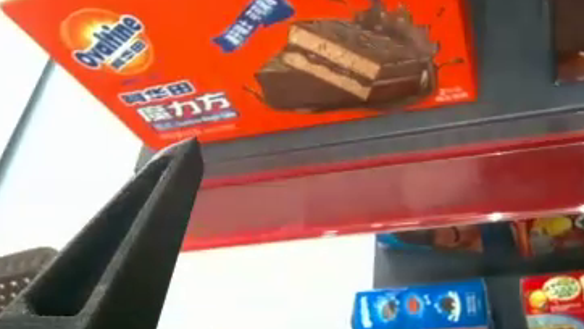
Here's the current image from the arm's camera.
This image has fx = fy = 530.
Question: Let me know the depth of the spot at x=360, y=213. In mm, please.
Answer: 252 mm

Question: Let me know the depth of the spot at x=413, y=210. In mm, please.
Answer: 241 mm

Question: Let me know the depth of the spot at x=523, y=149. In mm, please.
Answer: 211 mm

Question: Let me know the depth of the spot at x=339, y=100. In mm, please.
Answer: 240 mm

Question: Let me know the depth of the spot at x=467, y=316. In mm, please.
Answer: 477 mm

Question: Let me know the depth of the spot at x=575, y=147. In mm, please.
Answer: 203 mm

